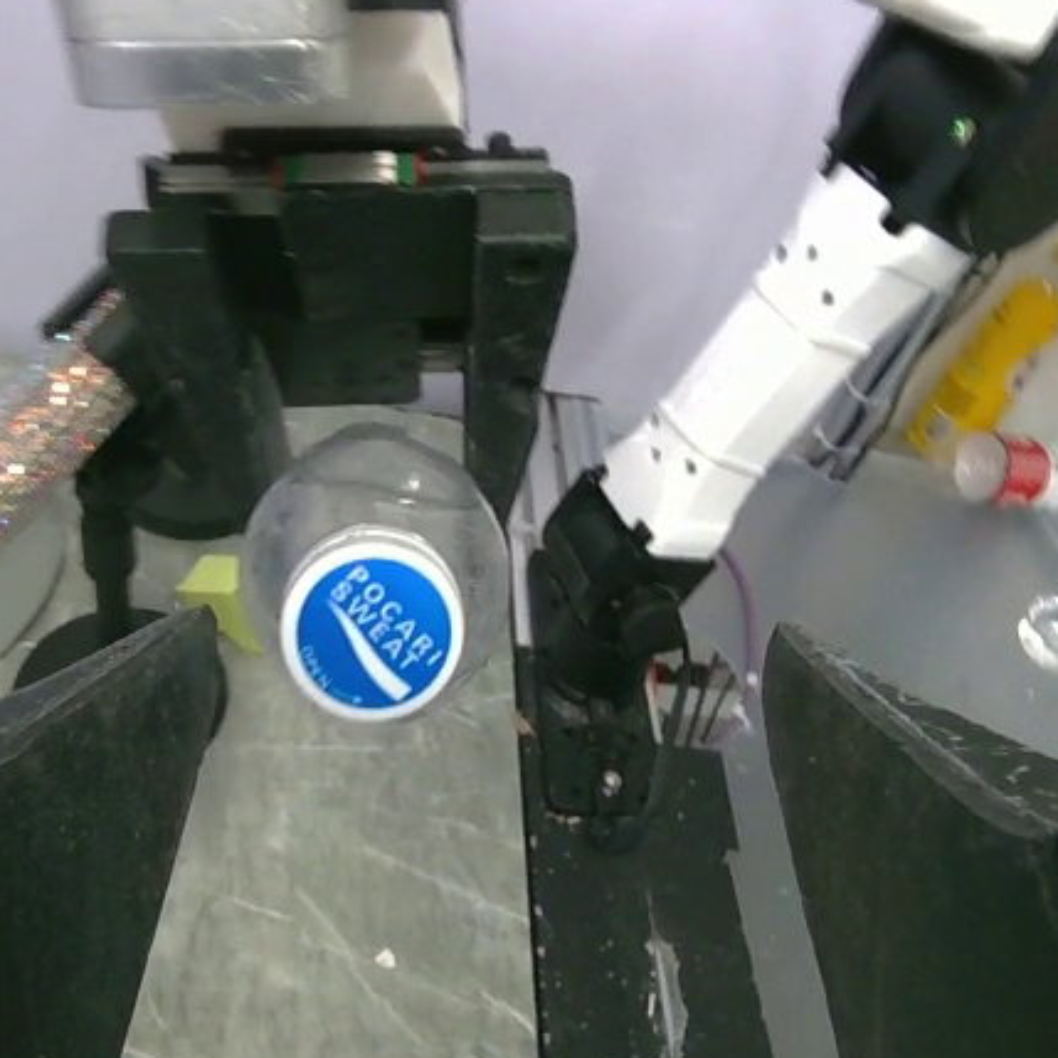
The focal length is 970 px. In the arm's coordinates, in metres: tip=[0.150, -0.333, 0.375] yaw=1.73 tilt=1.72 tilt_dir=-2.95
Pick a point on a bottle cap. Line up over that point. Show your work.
Bottle cap: pixel (373, 607)
Where the gripper would land: (479, 673)
Error right in the picture ≈ -0.018 m
Error up in the picture ≈ 0.005 m
Picture right, in the arm's axes = (cos(yaw), sin(yaw)) = (cos(1.73), sin(1.73)) = (-0.159, 0.987)
Picture up, in the arm's axes = (-sin(yaw), cos(yaw)) = (-0.987, -0.159)
Move = error right * picture right + error up * picture up = -0.018 * (-0.159, 0.987) + 0.005 * (-0.987, -0.159) = (-0.002, -0.019) m
New position = tip + move = (0.150, -0.333) + (-0.002, -0.019) = (0.148, -0.352) m
Distance to move = sqrt((-0.002)^2 + (-0.019)^2) = 0.019 m
Lined up before the move (within 0.02 m)? 0.019 < 0.02, so yes
